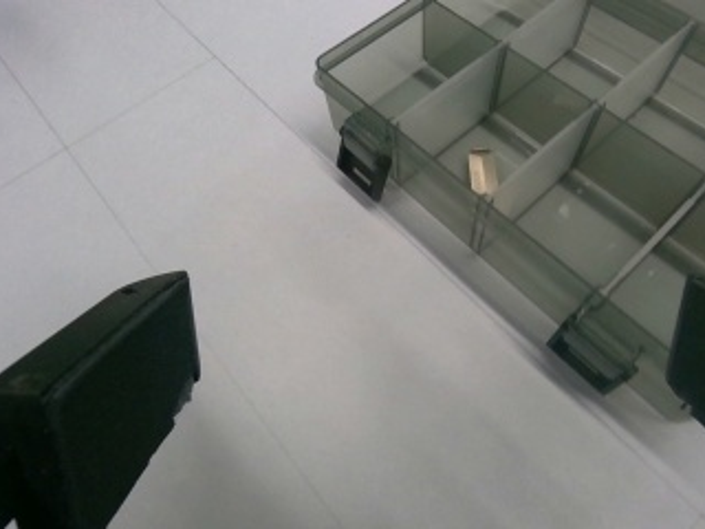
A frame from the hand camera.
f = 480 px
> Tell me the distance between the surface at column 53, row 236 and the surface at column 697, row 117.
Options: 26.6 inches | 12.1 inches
12.1 inches
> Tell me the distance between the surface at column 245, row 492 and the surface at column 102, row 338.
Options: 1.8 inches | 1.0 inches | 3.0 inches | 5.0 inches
5.0 inches
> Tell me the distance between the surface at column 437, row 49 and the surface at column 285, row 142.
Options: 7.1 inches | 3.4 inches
3.4 inches
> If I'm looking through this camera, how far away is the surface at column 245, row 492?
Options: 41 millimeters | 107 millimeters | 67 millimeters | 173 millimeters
173 millimeters
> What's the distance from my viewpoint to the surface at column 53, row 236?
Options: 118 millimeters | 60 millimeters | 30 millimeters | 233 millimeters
233 millimeters
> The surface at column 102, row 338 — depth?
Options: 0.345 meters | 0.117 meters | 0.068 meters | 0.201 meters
0.068 meters
